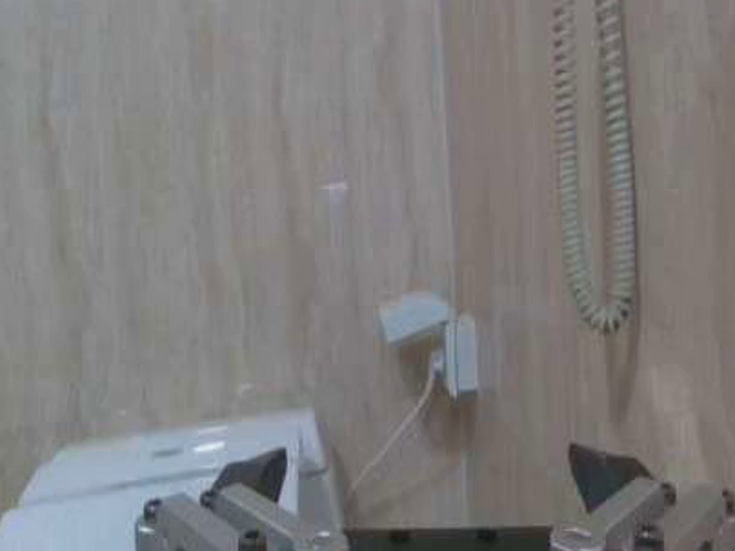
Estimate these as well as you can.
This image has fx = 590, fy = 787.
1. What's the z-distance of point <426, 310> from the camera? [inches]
36.7 in
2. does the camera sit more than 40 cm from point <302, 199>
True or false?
True
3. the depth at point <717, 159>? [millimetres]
346 mm
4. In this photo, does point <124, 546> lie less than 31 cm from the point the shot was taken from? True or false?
False
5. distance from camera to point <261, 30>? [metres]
1.034 m
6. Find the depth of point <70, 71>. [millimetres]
1014 mm
